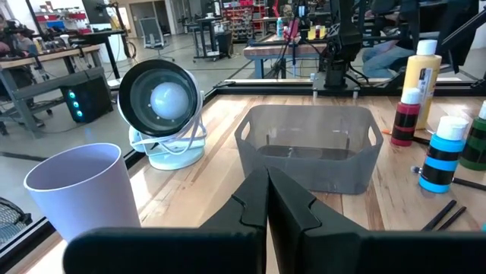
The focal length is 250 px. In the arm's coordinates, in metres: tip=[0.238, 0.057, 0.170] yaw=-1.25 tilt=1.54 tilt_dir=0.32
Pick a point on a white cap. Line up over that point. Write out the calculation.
White cap: at (452, 125)
Spot straight below the gripper: below the image
Offset right in the image ≈ 0.235 m
Offset up in the image ≈ 0.180 m
Image right, in the arm's axes = (cos(yaw), sin(yaw)) = (cos(-1.25), sin(-1.25)) = (0.315, -0.949)
Image up, in the arm's axes = (-sin(yaw), cos(yaw)) = (0.949, 0.315)
Move = offset right * image right + offset up * image up = 0.235 * (0.315, -0.949) + 0.180 * (0.949, 0.315) = (0.245, -0.166) m
Target = tip + move = (0.238, 0.057) + (0.245, -0.166) = (0.483, -0.109) m
Distance to move = sqrt(0.245^2 + (-0.166)^2) = 0.296 m
Lined up before the move (within 0.02 m)? 0.296 >= 0.02, so no
